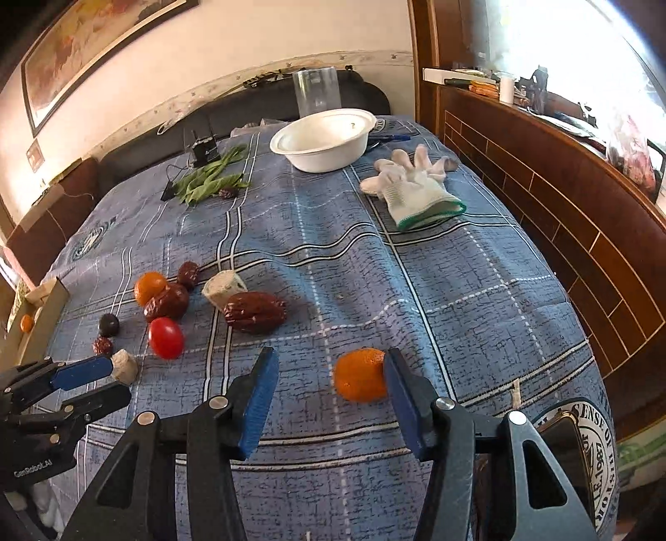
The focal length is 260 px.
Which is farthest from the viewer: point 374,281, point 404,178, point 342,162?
point 342,162

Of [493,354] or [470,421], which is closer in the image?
[470,421]

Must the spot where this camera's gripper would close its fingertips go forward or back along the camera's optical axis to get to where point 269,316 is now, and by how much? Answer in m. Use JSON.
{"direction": "forward", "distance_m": 0.036}

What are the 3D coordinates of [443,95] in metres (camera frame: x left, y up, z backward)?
(-0.435, 0.726, -0.693)

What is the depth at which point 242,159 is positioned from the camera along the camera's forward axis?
0.42 m

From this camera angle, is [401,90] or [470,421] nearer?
[470,421]

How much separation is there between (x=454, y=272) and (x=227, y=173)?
385 millimetres

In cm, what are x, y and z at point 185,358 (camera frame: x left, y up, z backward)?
(10.8, -5.4, -16.6)

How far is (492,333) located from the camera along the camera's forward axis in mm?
140

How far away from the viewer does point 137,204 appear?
399mm

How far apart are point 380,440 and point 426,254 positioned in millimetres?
148

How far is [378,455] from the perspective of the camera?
0.11 metres

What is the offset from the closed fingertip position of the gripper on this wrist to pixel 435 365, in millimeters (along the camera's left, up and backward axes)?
(-60, -8, -4)

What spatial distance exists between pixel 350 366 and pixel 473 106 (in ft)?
2.54

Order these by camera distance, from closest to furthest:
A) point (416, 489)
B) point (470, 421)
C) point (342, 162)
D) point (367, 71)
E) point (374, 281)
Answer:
point (470, 421)
point (416, 489)
point (374, 281)
point (342, 162)
point (367, 71)

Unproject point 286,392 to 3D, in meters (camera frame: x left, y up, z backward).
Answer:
(0.026, -0.063, -0.143)

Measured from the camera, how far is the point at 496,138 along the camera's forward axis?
1.475 feet

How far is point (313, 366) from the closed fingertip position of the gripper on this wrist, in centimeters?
2.8

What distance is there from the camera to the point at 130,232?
0.32 m

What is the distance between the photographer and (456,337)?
0.484ft

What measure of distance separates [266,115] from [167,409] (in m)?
1.30

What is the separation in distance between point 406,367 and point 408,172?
0.24 meters

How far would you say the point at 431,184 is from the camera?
0.22 metres

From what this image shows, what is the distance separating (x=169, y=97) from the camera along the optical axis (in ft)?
3.30

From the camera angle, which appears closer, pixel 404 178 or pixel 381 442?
pixel 381 442

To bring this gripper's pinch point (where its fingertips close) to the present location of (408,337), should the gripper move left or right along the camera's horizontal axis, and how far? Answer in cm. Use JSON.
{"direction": "right", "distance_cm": 4.4}

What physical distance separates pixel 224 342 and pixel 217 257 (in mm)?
89
